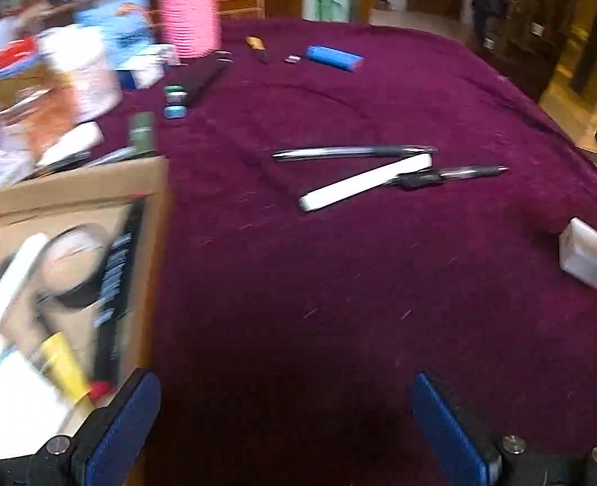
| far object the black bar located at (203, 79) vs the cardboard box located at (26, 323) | The black bar. |
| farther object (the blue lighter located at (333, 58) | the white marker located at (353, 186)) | The blue lighter. |
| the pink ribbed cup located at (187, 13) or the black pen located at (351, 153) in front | The black pen. |
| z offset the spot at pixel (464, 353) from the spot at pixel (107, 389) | 1.5 in. |
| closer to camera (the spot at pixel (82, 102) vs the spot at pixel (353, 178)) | The spot at pixel (353, 178). |
